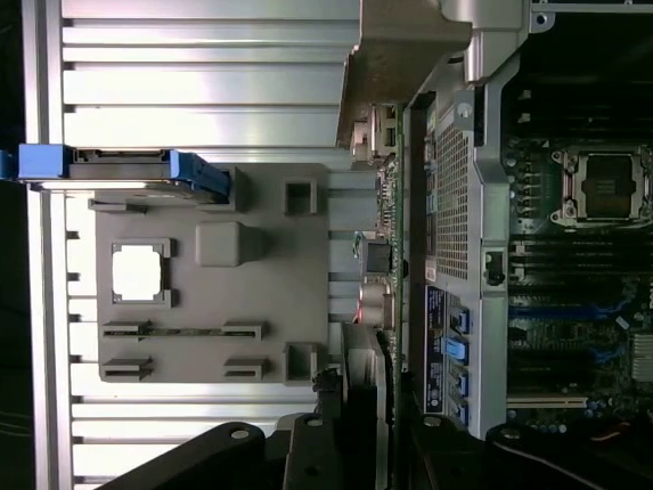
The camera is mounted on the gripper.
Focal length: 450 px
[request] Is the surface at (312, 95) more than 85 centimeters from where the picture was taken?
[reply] No
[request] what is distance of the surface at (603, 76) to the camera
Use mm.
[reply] 387 millimeters
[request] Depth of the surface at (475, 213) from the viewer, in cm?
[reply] 26.8 centimeters
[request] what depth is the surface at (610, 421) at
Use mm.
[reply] 400 millimeters
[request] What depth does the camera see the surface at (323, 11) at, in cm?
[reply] 42.6 centimeters
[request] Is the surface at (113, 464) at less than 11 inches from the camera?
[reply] No
